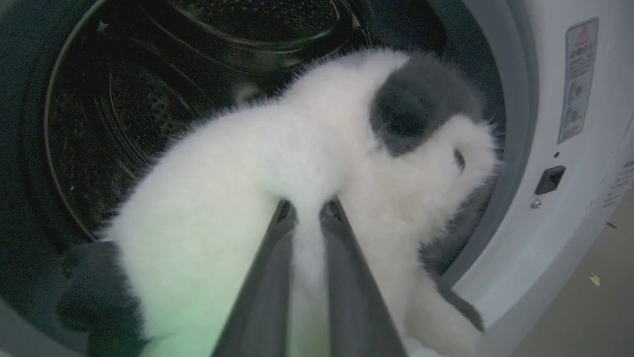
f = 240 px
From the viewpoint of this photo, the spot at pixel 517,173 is 15.1 centimetres away.
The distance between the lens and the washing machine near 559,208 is 18.9 centimetres.
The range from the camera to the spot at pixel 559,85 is 13.2 centimetres.
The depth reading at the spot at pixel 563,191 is 18.1 centimetres.
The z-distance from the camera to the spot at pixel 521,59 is 11.4 centimetres.
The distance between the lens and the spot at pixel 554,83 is 13.1 centimetres.
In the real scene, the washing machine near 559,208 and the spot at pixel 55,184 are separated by 37.6 centimetres, point to point.
